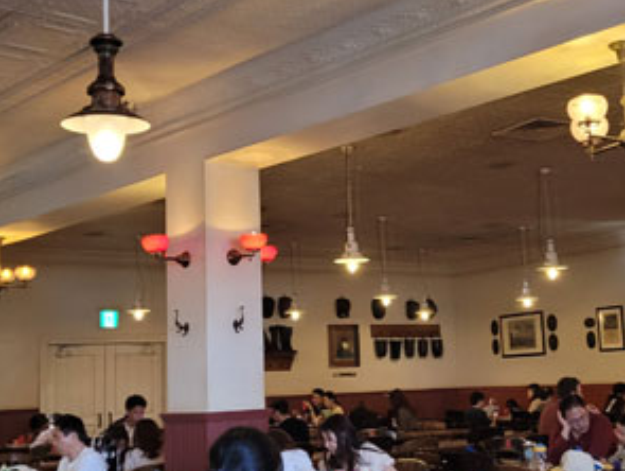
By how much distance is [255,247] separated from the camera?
6.75m

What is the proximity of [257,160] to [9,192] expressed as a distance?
367 cm

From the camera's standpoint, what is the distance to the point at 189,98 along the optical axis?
7018 mm

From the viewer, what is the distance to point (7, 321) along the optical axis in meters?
14.4

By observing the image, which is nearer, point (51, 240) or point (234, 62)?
point (234, 62)

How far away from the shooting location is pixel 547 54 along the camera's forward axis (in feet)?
15.6

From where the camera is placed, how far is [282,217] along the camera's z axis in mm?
12475

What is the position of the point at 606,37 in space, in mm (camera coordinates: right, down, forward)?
(1446, -972, 4528)

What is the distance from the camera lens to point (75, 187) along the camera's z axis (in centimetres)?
847

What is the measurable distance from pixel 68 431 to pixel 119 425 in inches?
164

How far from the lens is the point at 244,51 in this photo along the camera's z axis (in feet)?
20.7

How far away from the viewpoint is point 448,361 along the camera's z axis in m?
18.2

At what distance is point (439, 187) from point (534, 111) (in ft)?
10.6

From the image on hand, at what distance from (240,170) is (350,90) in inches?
58.0

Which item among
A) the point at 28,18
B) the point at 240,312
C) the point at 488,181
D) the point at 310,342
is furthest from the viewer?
the point at 310,342

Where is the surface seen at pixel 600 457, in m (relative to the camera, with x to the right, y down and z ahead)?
(2.29, 1.76, 7.38)

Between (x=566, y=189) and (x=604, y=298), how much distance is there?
4643 millimetres

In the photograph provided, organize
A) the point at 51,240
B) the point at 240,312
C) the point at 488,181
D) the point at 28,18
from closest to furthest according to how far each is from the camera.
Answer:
the point at 28,18 → the point at 240,312 → the point at 488,181 → the point at 51,240

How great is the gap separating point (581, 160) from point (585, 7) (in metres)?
5.42

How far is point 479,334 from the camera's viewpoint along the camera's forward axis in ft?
58.6

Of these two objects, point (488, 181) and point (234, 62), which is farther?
point (488, 181)

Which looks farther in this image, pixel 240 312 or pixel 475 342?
pixel 475 342

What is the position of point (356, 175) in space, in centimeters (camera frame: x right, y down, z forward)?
(49, -66, 1012)
